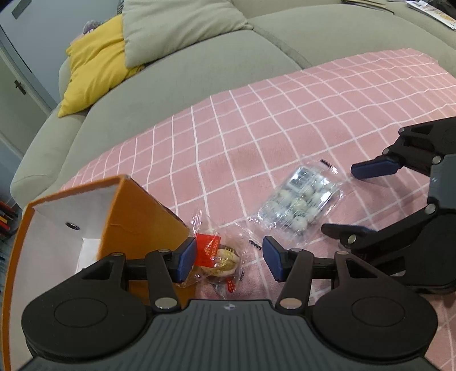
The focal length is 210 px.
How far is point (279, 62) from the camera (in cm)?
40.4
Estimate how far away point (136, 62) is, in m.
0.587
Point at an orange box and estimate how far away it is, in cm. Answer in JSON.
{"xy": [137, 217], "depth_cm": 13.4}
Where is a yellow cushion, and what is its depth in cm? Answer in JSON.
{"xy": [93, 63], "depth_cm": 59.9}
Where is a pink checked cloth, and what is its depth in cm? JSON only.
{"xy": [270, 120], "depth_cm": 28.3}
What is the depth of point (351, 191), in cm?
19.1
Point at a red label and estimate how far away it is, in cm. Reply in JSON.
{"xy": [212, 252], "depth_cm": 16.3}
